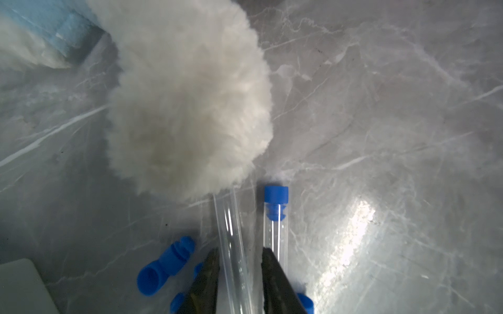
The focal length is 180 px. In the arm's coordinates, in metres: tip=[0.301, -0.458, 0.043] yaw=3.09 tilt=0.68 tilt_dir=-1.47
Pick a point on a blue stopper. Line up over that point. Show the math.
Blue stopper: at (154, 274)
Where the gripper would land: (248, 245)
Error right in the image ≈ -0.055 m
Error up in the image ≈ -0.014 m
Image right, in the arm's axes = (cos(yaw), sin(yaw)) = (cos(3.09), sin(3.09)) = (-0.999, 0.052)
Image up, in the arm's axes = (-sin(yaw), cos(yaw)) = (-0.052, -0.999)
Move = error right * image right + error up * image up = -0.055 * (-0.999, 0.052) + (-0.014) * (-0.052, -0.999) = (0.056, 0.011) m
Target = tip + move = (0.301, -0.458) + (0.056, 0.011) = (0.357, -0.447) m
Length of the move = sqrt(0.056^2 + 0.011^2) = 0.057 m
Already lined up (within 0.02 m)? 0.057 >= 0.02, so no
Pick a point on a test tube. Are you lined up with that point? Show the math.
Test tube: at (275, 193)
Where the gripper would land: (248, 245)
Error right in the image ≈ 0.018 m
Error up in the image ≈ 0.032 m
Image right, in the arm's axes = (cos(yaw), sin(yaw)) = (cos(3.09), sin(3.09)) = (-0.999, 0.052)
Image up, in the arm's axes = (-sin(yaw), cos(yaw)) = (-0.052, -0.999)
Move = error right * image right + error up * image up = 0.018 * (-0.999, 0.052) + 0.032 * (-0.052, -0.999) = (-0.020, -0.031) m
Target = tip + move = (0.301, -0.458) + (-0.020, -0.031) = (0.281, -0.489) m
Length of the move = sqrt((-0.020)^2 + (-0.031)^2) = 0.037 m
Lined up (within 0.02 m)? 0.037 >= 0.02, so no
